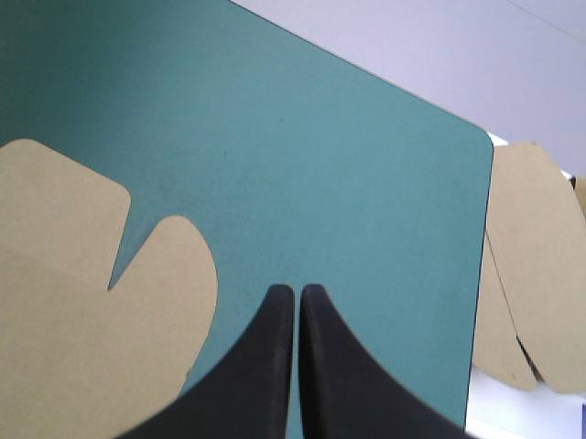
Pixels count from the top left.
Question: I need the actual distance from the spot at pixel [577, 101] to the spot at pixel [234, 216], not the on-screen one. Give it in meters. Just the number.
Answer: 0.643

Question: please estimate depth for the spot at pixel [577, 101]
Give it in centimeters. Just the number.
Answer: 77.5

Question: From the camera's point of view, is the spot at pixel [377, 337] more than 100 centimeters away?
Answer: no

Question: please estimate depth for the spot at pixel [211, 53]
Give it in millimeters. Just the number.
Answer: 554

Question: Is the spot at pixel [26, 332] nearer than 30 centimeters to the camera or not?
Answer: no

